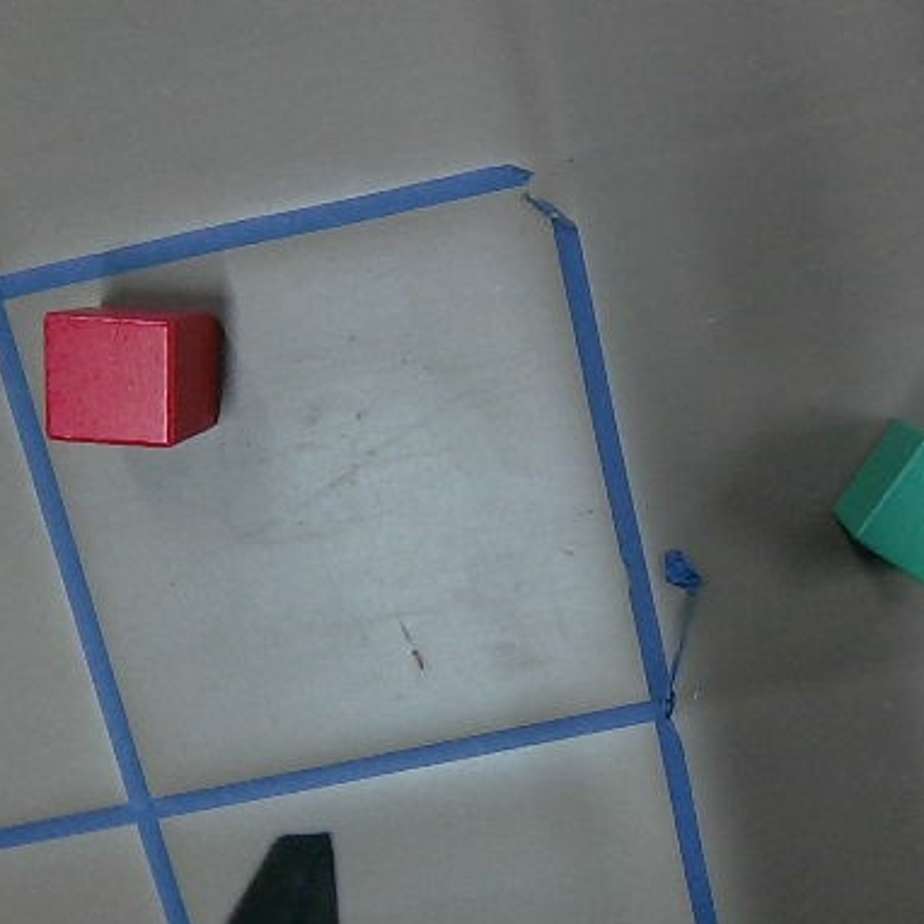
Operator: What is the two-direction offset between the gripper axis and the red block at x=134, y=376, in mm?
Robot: Left by 189 mm, up by 56 mm.
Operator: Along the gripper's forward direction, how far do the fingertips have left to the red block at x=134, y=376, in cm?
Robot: 26.7 cm.
